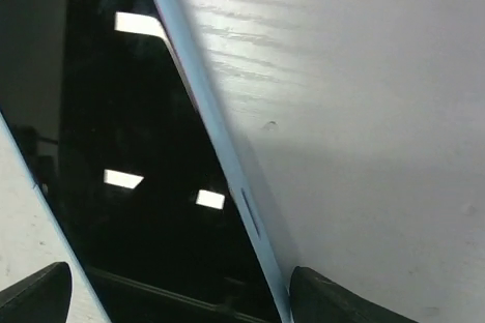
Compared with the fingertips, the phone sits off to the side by 0.021 m left.
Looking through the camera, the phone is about 0.144 m away.
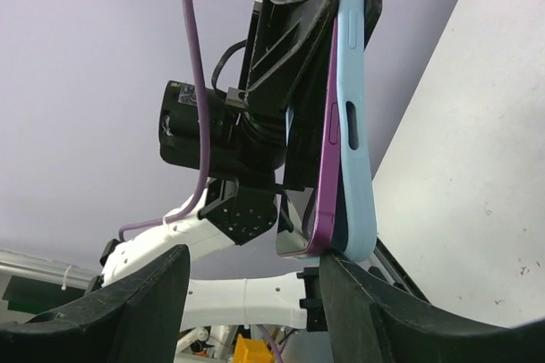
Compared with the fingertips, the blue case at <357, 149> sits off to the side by 0.040 m right.
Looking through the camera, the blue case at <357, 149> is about 0.136 m away.
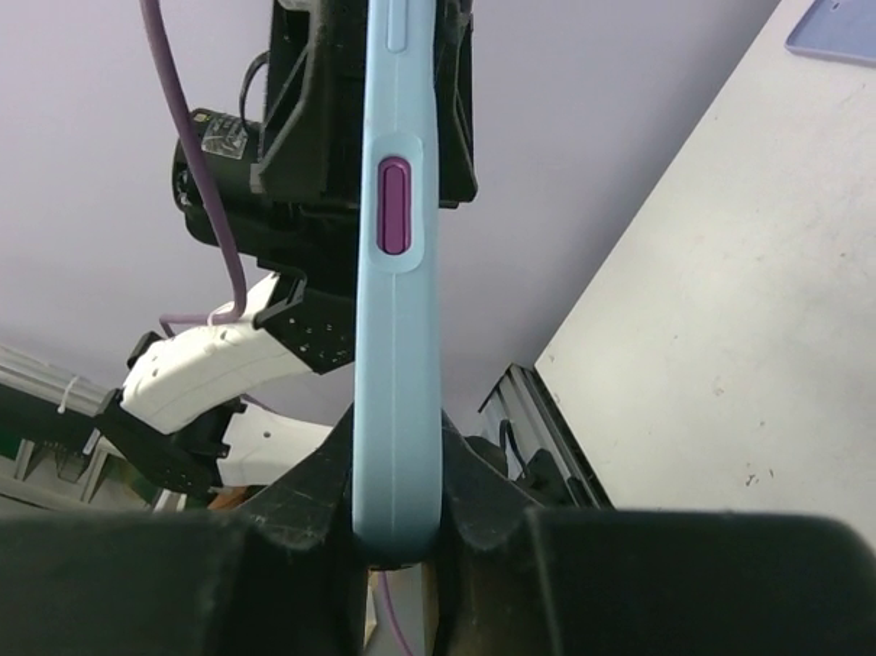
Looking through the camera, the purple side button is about 0.093 m away.
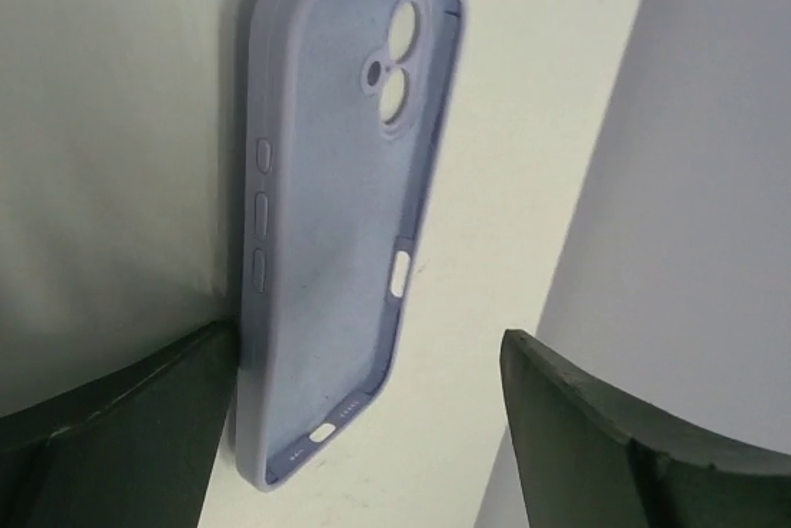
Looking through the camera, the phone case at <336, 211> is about 0.159 m away.
